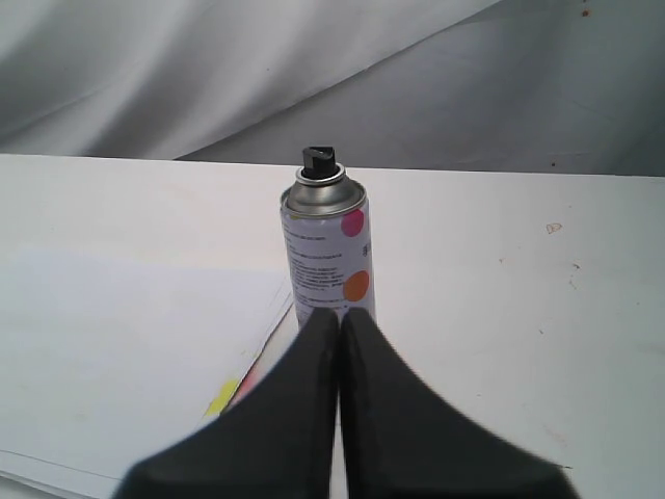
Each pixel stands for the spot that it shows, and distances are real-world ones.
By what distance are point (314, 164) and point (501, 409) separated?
198mm

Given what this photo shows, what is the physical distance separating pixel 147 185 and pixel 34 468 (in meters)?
0.43

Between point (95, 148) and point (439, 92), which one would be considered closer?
point (439, 92)

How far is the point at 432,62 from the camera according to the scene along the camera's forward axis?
891mm

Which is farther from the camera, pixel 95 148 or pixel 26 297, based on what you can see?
pixel 95 148

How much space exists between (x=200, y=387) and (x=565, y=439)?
245 millimetres

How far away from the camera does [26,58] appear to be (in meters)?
1.04

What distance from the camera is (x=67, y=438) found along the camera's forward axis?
347mm

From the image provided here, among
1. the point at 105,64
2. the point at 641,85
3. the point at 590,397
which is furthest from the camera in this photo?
the point at 105,64

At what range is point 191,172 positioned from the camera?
0.72 metres

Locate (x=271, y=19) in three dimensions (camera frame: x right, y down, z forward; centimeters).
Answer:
(-10.5, -36.6, 90.2)

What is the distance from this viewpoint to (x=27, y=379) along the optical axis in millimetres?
399

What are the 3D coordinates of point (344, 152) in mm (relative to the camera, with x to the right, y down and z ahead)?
(25, -151, 1018)

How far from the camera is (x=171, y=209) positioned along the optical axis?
62.9cm

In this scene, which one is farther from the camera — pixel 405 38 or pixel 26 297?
pixel 405 38

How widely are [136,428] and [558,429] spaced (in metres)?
0.27

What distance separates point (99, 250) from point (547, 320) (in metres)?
0.45

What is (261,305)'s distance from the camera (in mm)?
448

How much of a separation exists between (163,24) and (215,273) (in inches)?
25.32

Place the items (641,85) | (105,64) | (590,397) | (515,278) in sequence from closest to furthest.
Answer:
1. (590,397)
2. (515,278)
3. (641,85)
4. (105,64)

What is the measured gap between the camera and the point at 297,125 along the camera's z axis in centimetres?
100.5

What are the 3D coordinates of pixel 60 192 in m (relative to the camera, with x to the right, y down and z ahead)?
(-0.370, -0.048, 0.706)

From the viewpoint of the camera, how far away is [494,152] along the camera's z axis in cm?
95.2
